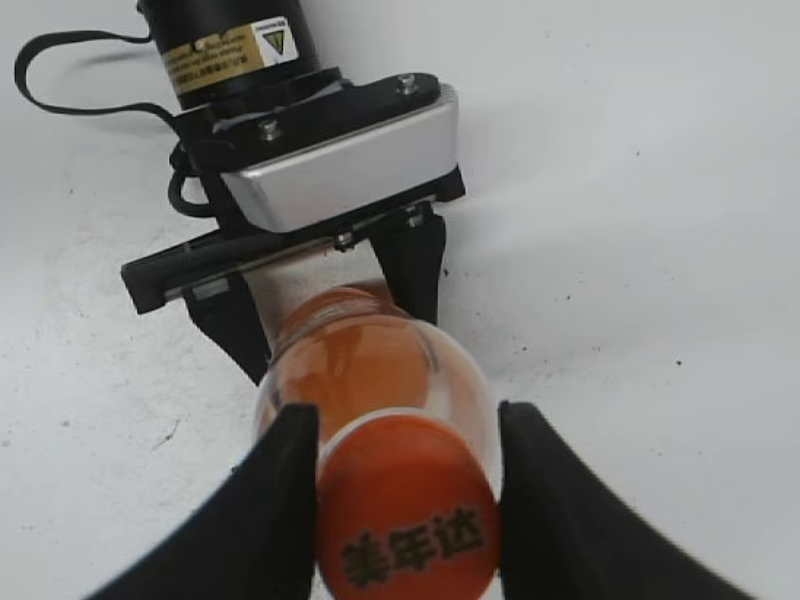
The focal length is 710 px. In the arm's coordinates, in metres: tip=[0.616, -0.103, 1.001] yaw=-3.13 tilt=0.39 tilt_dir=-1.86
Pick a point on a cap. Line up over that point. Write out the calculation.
Cap: pixel (408, 524)
Spot straight below the gripper: (411, 464)
Offset right in the picture ≈ -0.002 m
Offset up in the picture ≈ -0.005 m
Picture right, in the arm's axes = (cos(yaw), sin(yaw)) = (cos(-3.13), sin(-3.13)) = (-1.000, -0.012)
Picture up, in the arm's axes = (-sin(yaw), cos(yaw)) = (0.012, -1.000)
Move = offset right × picture right + offset up × picture up = -0.002 × (-1.000, -0.012) + (-0.005) × (0.012, -1.000) = (0.002, 0.005) m
New position = tip + move = (0.616, -0.103) + (0.002, 0.005) = (0.618, -0.098) m
Length of the move = √(0.002² + 0.005²) = 0.005 m
Already lined up (within 0.02 m)? 0.005 < 0.02, so yes
